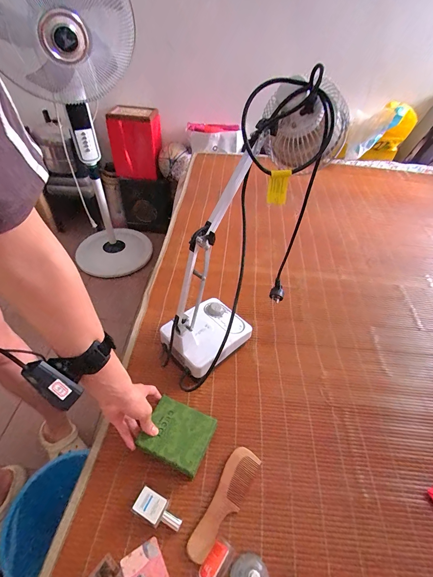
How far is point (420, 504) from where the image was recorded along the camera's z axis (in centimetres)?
48.6

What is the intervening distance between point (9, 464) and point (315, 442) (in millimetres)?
939

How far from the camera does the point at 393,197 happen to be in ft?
3.585

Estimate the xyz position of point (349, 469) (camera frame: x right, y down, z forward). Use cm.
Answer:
(24.6, 33.4, 52.0)

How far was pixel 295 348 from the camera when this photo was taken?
0.711 metres

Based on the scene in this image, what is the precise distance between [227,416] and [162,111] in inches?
60.48

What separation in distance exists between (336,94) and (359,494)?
70.4 centimetres

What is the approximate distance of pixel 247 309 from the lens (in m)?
0.794

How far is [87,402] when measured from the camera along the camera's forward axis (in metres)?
0.973

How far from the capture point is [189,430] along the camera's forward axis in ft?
1.685

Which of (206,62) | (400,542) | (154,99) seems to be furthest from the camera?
(154,99)

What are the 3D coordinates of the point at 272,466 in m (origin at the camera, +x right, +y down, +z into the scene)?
(0.102, 0.325, 0.516)

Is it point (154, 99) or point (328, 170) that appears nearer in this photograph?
point (328, 170)

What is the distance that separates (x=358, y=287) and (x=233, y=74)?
113.5cm

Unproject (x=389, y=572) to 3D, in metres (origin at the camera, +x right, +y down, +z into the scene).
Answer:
(0.260, 0.428, 0.425)

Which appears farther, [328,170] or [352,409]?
[328,170]

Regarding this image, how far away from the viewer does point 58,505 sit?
660 mm

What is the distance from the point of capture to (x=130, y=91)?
1.433m

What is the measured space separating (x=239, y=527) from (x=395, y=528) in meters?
0.258

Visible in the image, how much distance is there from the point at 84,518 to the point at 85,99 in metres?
1.275

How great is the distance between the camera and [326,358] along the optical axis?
677 millimetres

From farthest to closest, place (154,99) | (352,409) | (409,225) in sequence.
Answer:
(154,99) > (409,225) > (352,409)

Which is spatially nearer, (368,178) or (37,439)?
(37,439)
